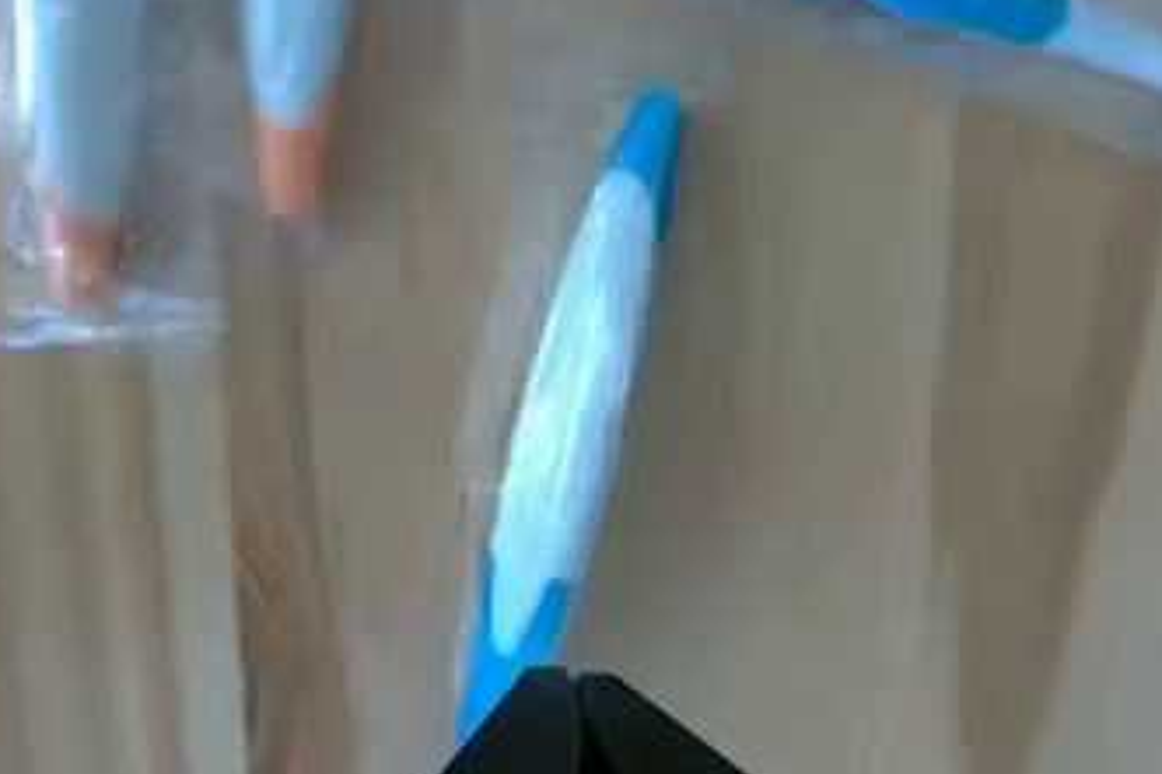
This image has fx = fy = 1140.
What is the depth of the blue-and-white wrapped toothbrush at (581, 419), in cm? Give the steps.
Real size ≈ 1.3 cm
Opposite edges: (523, 405), (622, 429)
Apparent size = √((622 - 523)² + (429 - 405)²) = 102 px
Depth = focal length × real size / apparent size = 1140 × 1.3 / 102 = 14.5 cm
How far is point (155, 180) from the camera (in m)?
0.140
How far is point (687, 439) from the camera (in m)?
0.153
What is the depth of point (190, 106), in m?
0.139
